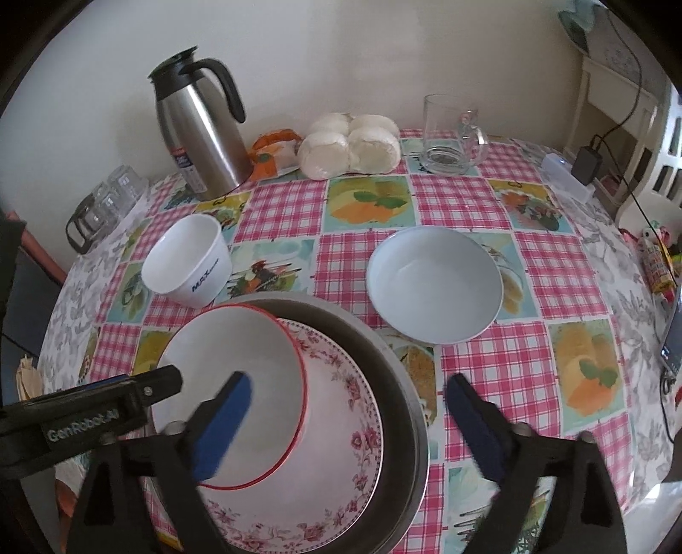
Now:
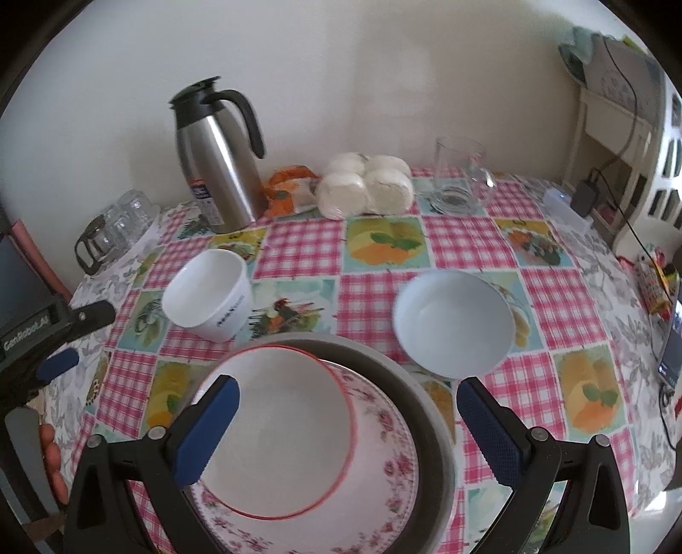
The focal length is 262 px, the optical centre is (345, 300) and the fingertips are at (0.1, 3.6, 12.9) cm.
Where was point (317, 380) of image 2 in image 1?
[272, 339]
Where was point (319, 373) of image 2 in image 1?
[275, 332]
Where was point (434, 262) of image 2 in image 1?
[420, 221]
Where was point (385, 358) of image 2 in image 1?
[353, 318]
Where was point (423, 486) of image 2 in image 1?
[390, 463]
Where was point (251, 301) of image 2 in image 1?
[230, 265]
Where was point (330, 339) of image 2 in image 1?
[302, 299]
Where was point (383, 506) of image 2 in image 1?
[349, 483]
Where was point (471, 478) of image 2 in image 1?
[452, 455]
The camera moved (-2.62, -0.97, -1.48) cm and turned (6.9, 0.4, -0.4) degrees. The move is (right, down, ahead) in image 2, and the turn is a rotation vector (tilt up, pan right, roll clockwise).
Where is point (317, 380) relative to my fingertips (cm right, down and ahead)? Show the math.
In image 1: (272, 339)
Lens distortion: small
Without the rotation = (272, 339) rotated by (-6.9, -0.4, 0.4) degrees = (268, 372)
Parallax in x = 268 - 317 = -49 px
Pixels from centre = 268 - 345 = -77 px
Depth = (focal length × move right - pixels from centre × move ahead) / parallax = (262 × (-2.62) - (-77) × (-1.48)) / (-49) = (-686.44 - 113.96) / (-49) = -800.4 / (-49) = 16.3 cm
Right of the camera ≈ -1.8 cm
Down from the camera ≈ 5.2 cm
Offset = (right, down, depth) - fingertips = (-1.8, 5.2, 16.3) - (0.1, 3.6, 12.9) = (-1.9, 1.6, 3.4) cm
Between the fingers? no
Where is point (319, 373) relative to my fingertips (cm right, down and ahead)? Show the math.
In image 1: (275, 332)
Lens distortion: small
Without the rotation = (275, 332) rotated by (-6.9, -0.4, 0.4) degrees = (271, 364)
Parallax in x = 271 - 319 = -48 px
Pixels from centre = 271 - 345 = -74 px
Depth = (focal length × move right - pixels from centre × move ahead) / parallax = (262 × (-2.62) - (-74) × (-1.48)) / (-48) = (-686.44 - 109.52) / (-48) = -795.96 / (-48) = 16.6 cm
Right of the camera ≈ -1.7 cm
Down from the camera ≈ 4.8 cm
Offset = (right, down, depth) - fingertips = (-1.7, 4.8, 16.6) - (0.1, 3.6, 12.9) = (-1.8, 1.2, 3.7) cm
Between the fingers? no
